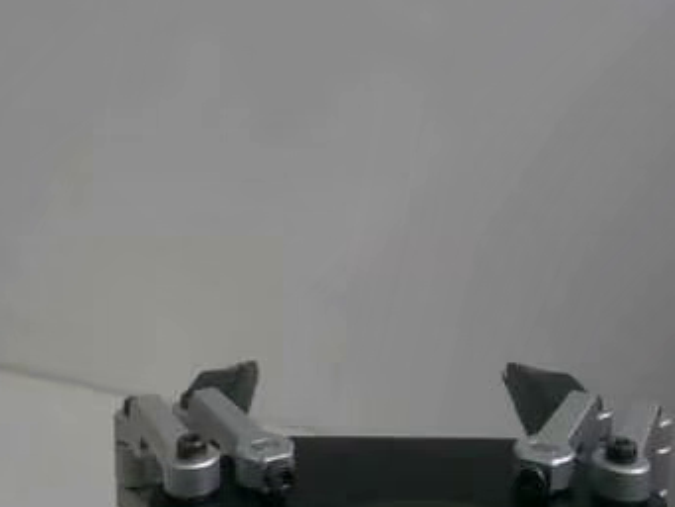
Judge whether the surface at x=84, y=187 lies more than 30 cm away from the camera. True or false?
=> True
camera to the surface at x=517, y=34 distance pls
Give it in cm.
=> 50.4 cm
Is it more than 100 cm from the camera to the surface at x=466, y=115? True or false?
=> False
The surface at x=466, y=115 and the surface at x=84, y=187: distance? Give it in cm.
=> 33.4 cm
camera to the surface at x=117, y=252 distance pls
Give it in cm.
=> 57.9 cm
